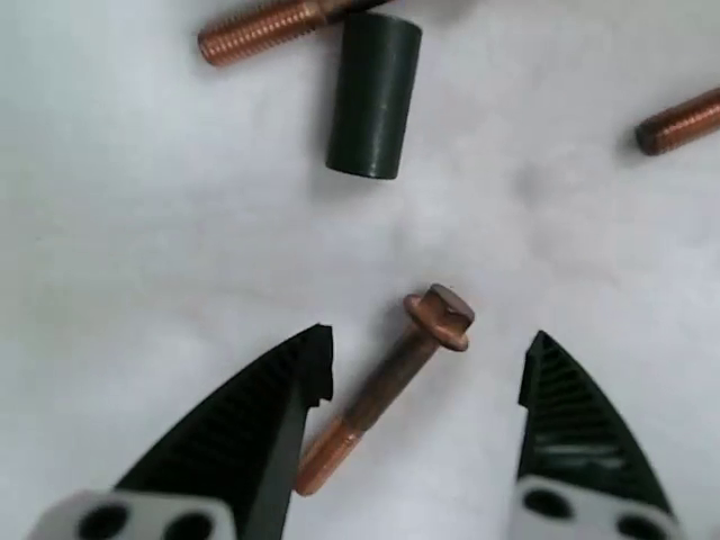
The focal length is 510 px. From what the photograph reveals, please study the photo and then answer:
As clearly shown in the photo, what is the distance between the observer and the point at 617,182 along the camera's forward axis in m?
0.136

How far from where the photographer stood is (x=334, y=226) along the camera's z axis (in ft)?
0.455

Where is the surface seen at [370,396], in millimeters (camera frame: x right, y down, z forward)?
(3, 36, 143)

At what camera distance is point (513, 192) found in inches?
5.38

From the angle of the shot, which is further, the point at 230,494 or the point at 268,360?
the point at 268,360

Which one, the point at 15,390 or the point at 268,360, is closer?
the point at 268,360

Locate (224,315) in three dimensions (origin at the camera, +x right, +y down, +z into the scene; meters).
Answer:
(-0.039, 0.013, 0.145)

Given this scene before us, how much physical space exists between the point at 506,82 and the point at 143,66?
0.092 m

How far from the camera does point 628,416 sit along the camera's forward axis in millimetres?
152

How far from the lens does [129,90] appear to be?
0.429 feet

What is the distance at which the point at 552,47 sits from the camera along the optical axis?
0.128 m

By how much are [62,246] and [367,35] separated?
3.89 inches

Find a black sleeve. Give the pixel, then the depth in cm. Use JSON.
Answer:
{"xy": [374, 95], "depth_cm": 11.6}

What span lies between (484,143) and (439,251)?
31 millimetres

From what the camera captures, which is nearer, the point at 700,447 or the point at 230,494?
the point at 230,494

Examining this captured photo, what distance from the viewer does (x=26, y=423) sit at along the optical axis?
153 millimetres

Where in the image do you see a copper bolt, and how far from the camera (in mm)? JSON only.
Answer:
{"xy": [388, 384], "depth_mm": 140}

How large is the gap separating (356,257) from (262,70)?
54 millimetres

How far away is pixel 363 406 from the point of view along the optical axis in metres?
0.144
